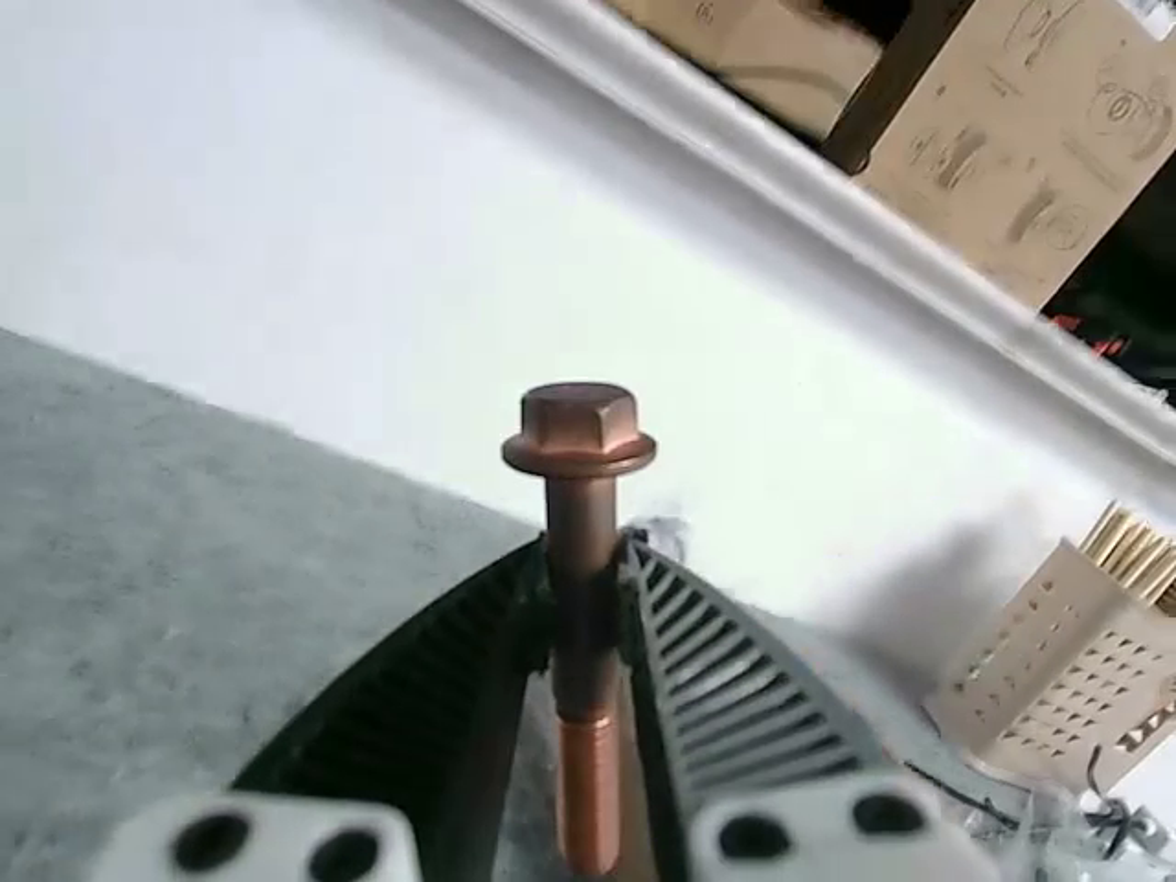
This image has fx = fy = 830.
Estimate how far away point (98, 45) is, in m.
0.355
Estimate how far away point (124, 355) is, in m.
0.415
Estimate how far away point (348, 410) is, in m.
0.458
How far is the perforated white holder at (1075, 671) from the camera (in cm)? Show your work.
Actual size ≈ 15.0 cm
Edge pixels: (1003, 773), (1135, 594)
Apparent size = √((1135 - 1003)² + (773 - 594)²) = 222 px
Distance from the camera = focal length × actual size / apparent size = 830 × 15.0 / 222 = 56.1 cm
